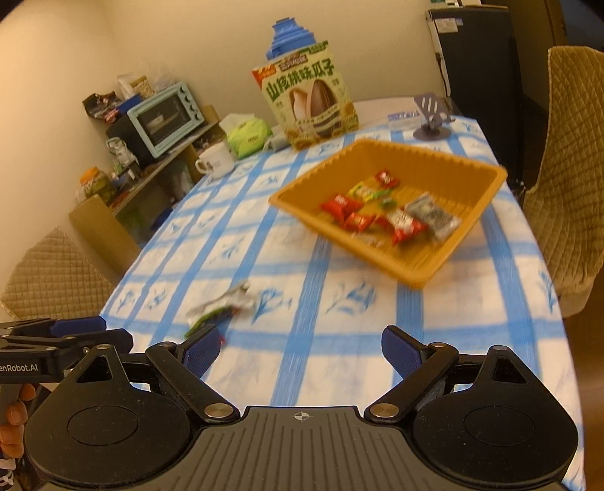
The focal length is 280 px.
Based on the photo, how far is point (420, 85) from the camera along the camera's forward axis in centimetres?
103.0

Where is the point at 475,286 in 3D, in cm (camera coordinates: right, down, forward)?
(19.0, 2.7, 26.6)

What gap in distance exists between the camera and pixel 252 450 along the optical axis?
0.148 feet

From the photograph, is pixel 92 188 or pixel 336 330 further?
pixel 92 188

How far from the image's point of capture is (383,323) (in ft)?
0.924

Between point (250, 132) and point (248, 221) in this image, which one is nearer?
point (248, 221)

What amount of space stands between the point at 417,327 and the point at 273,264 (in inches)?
8.91

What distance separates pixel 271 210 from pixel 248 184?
6.98 inches

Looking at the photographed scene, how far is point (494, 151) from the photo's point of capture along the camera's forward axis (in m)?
0.856

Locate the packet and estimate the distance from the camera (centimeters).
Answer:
(222, 302), 36.2 centimeters

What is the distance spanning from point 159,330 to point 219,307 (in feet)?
0.466

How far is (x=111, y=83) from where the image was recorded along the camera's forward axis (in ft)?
3.705

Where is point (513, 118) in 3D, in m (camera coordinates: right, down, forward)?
(0.777, -0.526, 0.719)

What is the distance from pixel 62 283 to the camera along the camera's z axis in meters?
0.849

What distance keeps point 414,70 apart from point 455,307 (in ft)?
3.989

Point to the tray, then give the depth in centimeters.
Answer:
(415, 277), 22.8 centimeters

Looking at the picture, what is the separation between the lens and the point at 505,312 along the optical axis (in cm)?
23.0

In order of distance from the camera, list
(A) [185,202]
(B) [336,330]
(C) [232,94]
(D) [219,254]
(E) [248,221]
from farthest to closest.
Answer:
1. (C) [232,94]
2. (A) [185,202]
3. (E) [248,221]
4. (D) [219,254]
5. (B) [336,330]

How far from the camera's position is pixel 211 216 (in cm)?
61.8
